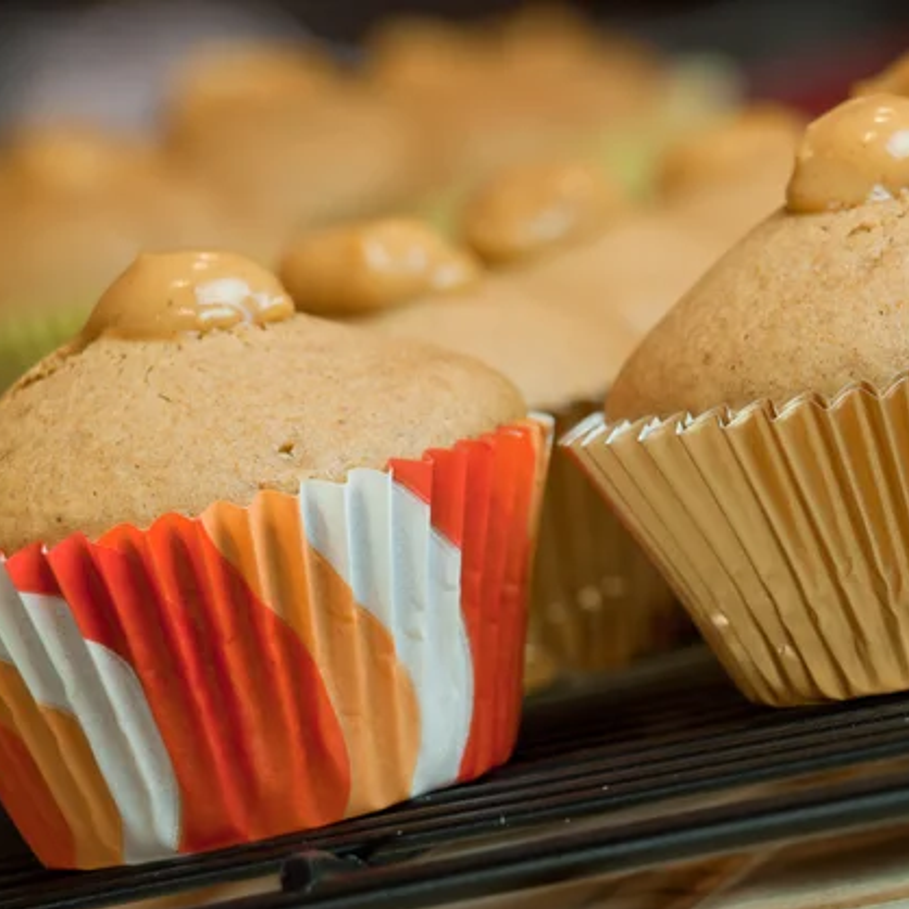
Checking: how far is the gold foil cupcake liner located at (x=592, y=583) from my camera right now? 353 millimeters
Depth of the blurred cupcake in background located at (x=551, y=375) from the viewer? 340 millimeters
